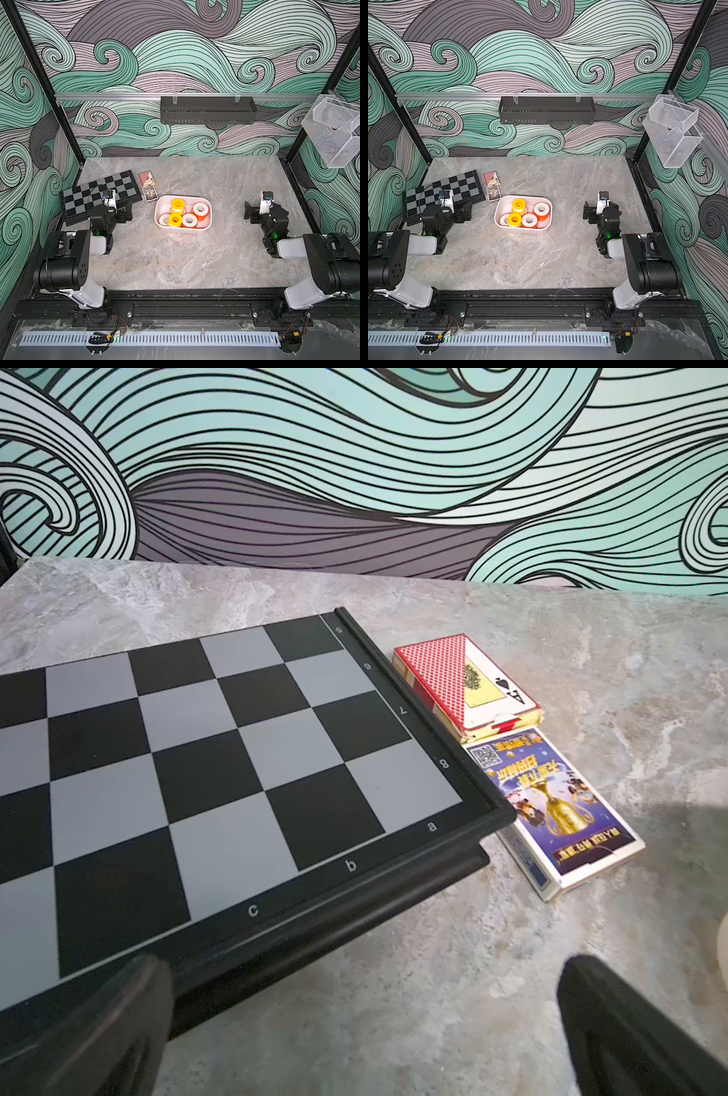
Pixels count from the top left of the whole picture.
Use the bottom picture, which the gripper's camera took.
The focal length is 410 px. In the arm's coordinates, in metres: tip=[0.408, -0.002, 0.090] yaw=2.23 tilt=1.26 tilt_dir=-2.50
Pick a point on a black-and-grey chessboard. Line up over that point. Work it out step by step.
Black-and-grey chessboard: at (105, 778)
Spot straight below the gripper: (349, 1049)
Gap right in the image: about -0.111 m
Gap up in the image: about 0.084 m
Image right, in the arm's axes = (cos(yaw), sin(yaw)) = (cos(2.23), sin(2.23)) = (-0.612, 0.790)
Image up, in the arm's axes = (-sin(yaw), cos(yaw)) = (-0.790, -0.612)
Move = gap right * image right + gap up * image up = -0.111 * (-0.612, 0.790) + 0.084 * (-0.790, -0.612) = (0.002, -0.139) m
Target = tip + move = (0.408, -0.002) + (0.002, -0.139) = (0.410, -0.141) m
Distance to move = sqrt(0.002^2 + (-0.139)^2) = 0.139 m
Lined up before moving (within 0.02 m)? 0.139 >= 0.02, so no
